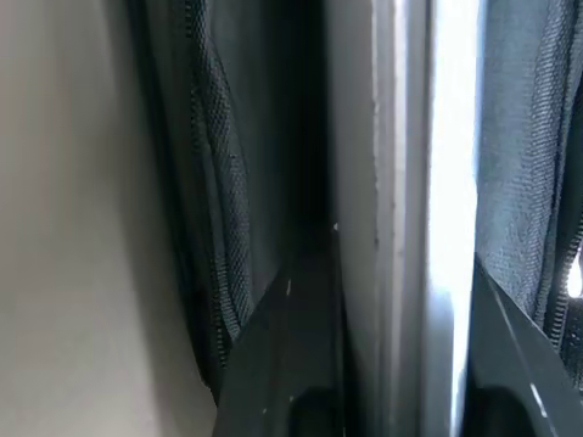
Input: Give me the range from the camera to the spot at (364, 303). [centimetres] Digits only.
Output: 6.1
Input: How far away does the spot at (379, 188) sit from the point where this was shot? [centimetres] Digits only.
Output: 5.5
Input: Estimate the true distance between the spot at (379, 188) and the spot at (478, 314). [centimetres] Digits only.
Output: 2.8
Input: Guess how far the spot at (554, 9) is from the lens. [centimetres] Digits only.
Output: 10.9
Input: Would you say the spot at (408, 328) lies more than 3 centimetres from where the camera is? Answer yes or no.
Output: Yes.
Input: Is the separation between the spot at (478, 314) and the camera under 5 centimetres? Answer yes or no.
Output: No.
